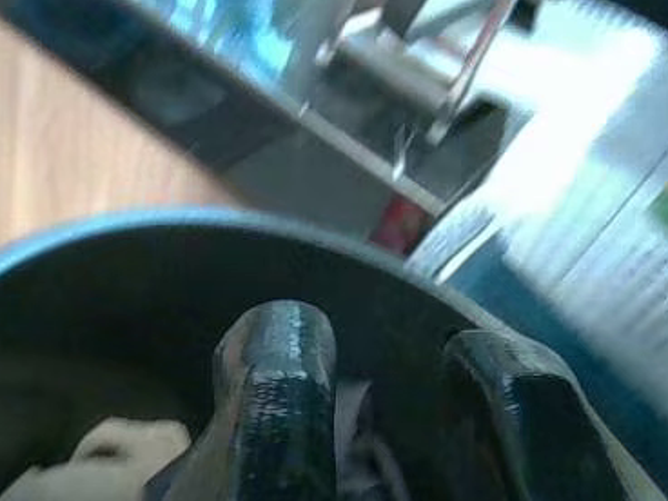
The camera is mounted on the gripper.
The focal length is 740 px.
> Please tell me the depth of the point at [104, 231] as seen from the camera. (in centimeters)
27.7 centimeters
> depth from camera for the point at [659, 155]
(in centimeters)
29.0 centimeters
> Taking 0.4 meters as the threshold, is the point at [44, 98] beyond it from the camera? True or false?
true
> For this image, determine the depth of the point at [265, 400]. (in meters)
0.071 meters
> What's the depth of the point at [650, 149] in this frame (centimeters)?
29.2 centimeters
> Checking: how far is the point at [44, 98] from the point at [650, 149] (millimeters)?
568 millimeters
